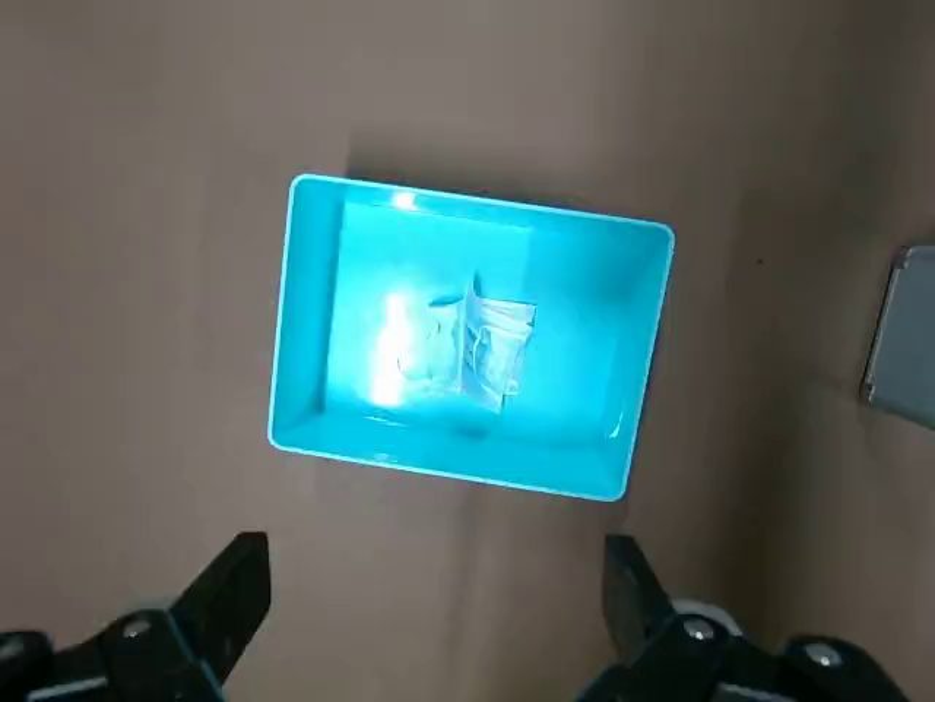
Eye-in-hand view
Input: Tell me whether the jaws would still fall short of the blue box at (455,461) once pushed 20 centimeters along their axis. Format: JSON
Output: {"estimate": true}
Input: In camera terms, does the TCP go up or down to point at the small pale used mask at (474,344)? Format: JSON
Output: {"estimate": "up"}
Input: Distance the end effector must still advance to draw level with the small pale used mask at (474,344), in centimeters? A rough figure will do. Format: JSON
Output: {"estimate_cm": 43}
